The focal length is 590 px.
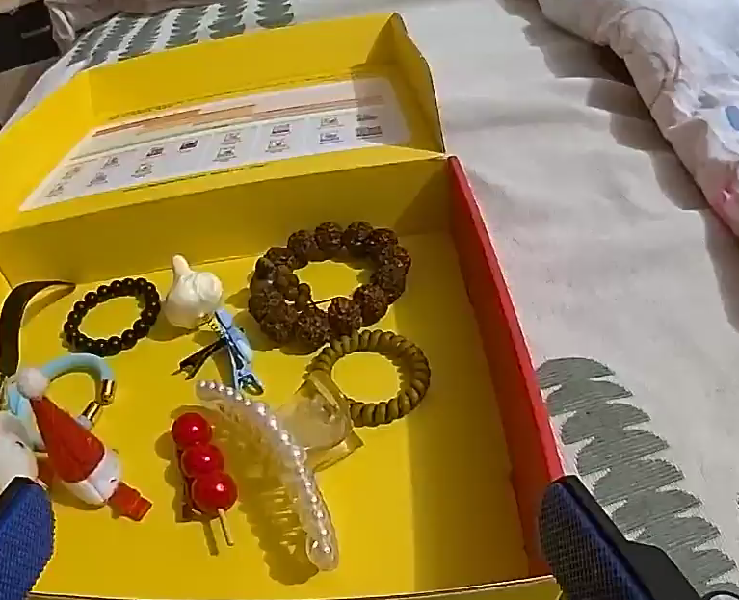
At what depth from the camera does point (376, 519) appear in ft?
0.776

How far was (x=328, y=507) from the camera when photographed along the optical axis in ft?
0.797

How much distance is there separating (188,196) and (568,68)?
38.6 centimetres

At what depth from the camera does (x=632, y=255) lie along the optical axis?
0.346 m

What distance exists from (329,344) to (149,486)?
0.385ft

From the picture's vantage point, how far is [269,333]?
0.309m

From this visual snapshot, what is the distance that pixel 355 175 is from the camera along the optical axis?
35.5 cm

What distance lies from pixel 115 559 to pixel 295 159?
0.258 m

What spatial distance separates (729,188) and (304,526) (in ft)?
1.090

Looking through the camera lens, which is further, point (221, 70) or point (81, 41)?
point (81, 41)

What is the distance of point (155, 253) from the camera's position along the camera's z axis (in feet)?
1.241

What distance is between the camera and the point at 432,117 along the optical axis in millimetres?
374

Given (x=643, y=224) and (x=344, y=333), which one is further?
(x=643, y=224)

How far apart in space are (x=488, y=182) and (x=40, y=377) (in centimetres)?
30.6

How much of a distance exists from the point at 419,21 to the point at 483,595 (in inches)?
25.51

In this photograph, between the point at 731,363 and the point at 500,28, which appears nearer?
the point at 731,363

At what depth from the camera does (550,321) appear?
0.316 m

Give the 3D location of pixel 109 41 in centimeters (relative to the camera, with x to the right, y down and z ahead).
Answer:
(-37.3, -38.7, 76.2)

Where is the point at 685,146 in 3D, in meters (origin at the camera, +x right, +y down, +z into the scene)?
(0.235, -0.112, 0.387)

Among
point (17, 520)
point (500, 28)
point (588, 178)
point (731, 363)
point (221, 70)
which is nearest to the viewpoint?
point (17, 520)

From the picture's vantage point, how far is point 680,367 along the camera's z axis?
0.287 m

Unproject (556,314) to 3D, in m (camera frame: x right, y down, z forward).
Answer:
(0.103, 0.007, 0.319)

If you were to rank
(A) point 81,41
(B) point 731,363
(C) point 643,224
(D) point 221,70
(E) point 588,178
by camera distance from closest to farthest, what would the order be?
1. (B) point 731,363
2. (C) point 643,224
3. (E) point 588,178
4. (D) point 221,70
5. (A) point 81,41
